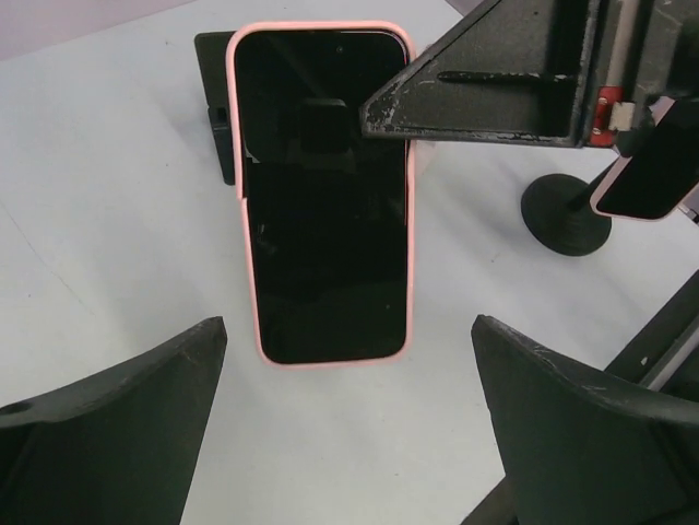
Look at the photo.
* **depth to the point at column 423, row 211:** 49.9 centimeters.
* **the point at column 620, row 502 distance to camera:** 6.8 centimeters.
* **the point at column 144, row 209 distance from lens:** 45.2 centimeters.
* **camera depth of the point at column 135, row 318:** 40.3 centimeters.
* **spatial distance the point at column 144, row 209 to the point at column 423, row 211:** 30.8 centimeters.
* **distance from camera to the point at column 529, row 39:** 15.9 centimeters.
